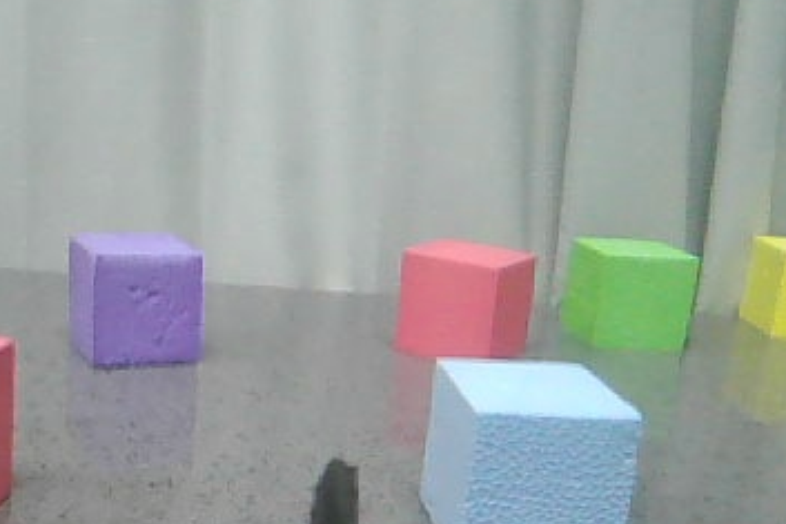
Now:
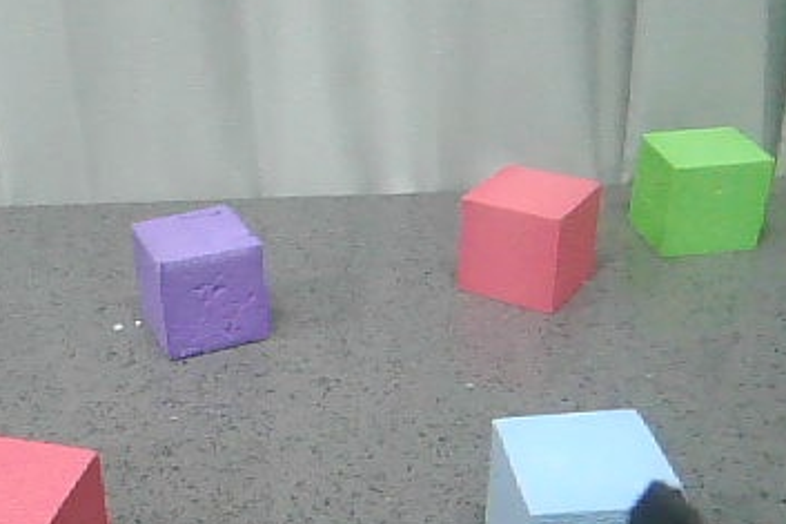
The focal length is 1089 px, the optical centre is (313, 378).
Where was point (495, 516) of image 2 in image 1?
[433, 470]
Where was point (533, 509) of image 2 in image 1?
[479, 409]
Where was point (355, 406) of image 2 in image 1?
[285, 411]
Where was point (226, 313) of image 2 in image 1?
[158, 325]
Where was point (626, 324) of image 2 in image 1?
hidden
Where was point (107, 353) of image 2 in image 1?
[27, 359]
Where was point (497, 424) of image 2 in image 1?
[441, 365]
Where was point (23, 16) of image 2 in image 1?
out of view
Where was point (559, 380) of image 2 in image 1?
hidden
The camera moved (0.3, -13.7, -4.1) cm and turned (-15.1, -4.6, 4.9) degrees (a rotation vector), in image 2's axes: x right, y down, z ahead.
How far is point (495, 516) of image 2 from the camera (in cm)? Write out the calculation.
Match in image 1: (433, 470)
Lens distortion: small
With the camera's turn undone = (433, 470) rotated by (15.1, 4.6, -4.9) degrees = (520, 165)
Parallax in y = 165 - 516 = -351 px
Pixels from centre = 165 - 378 = -213 px
Depth = (focal length * move down - pixels from centre * move ahead) / parallax = (1089 * (-13.7) - (-213) * (-4.1)) / (-351) = (-14919.3 - 873.3) / (-351) = -15792.6 / (-351) = 45.0 cm
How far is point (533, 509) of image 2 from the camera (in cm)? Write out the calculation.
Match in image 1: (479, 409)
Lens distortion: small
With the camera's turn undone = (479, 409) rotated by (15.1, 4.6, -4.9) degrees = (566, 96)
Parallax in y = 96 - 509 = -413 px
Pixels from centre = 96 - 378 = -282 px
Depth = (focal length * move down - pixels from centre * move ahead) / parallax = (1089 * (-13.7) - (-282) * (-4.1)) / (-413) = (-14919.3 - 1156.2) / (-413) = -16075.5 / (-413) = 38.9 cm
